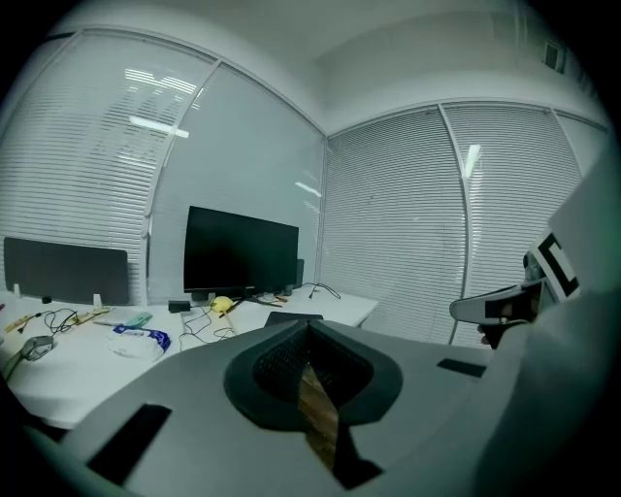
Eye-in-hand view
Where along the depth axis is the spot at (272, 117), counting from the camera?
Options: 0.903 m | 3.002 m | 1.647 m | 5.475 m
0.903 m
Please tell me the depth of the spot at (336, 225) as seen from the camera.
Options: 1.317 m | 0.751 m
1.317 m
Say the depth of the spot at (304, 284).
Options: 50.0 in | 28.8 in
50.0 in
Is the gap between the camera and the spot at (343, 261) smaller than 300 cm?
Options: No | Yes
Yes
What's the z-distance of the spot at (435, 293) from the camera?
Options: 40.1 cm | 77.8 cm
77.8 cm
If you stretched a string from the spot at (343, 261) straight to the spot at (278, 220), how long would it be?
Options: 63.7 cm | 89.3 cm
63.7 cm
